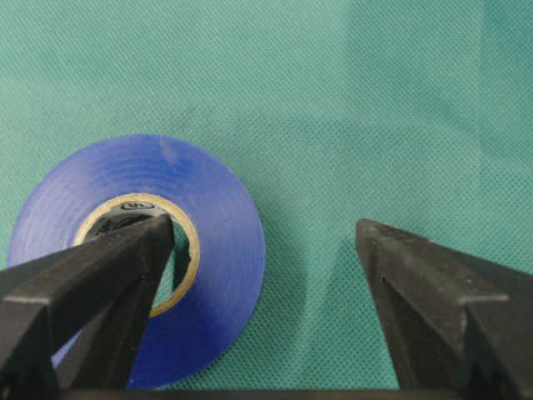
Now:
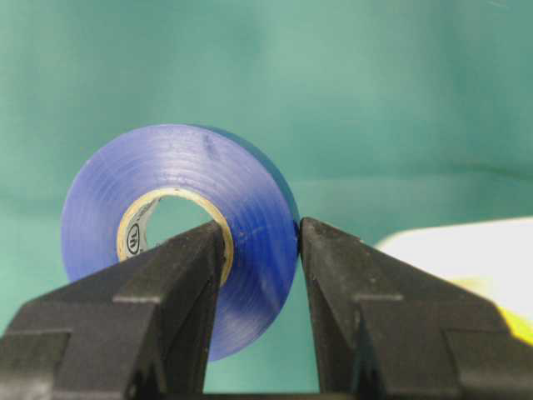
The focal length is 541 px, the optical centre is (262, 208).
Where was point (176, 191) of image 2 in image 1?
moved
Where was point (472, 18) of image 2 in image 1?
out of view
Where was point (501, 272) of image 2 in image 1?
out of view
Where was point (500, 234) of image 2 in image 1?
out of view
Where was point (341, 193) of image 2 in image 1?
out of view
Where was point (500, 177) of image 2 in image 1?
out of view
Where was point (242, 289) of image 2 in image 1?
moved
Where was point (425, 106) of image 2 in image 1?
out of view
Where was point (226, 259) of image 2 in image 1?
moved
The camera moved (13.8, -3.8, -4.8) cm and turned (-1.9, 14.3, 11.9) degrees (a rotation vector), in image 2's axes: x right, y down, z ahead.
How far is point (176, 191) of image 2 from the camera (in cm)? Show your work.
Same point in image 1: it moved, so can't triangulate
Depth ~ 15.4 cm
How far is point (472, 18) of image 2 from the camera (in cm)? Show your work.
Same point in image 1: out of view, so can't triangulate
Depth ~ 30.5 cm
